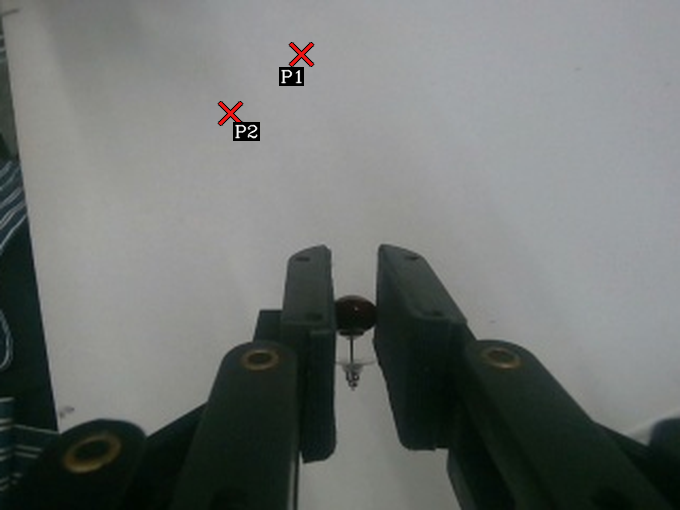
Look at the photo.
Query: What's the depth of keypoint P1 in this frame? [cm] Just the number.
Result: 22.3
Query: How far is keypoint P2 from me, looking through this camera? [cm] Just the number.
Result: 20.6
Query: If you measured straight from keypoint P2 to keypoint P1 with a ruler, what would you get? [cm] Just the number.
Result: 4.8
